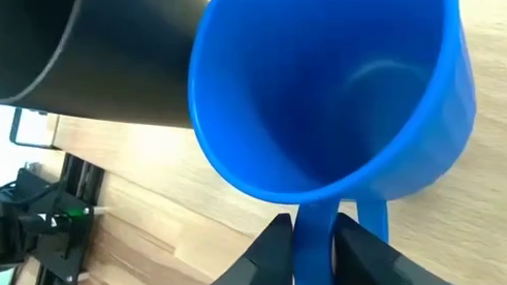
Question: Would the black cup at (77,48) have to move rightward in the picture to reach its centre?
Answer: Yes.

Question: If the blue handled plastic mug at (333,109) is the target, which direction of camera turn would worsen the aim, left or right?
Answer: Left.

Question: Splitting the picture with one vertical line so the blue handled plastic mug at (333,109) and the black cup at (77,48) land on different sides, which side gets the blue handled plastic mug at (333,109): right or left?
Answer: Right.

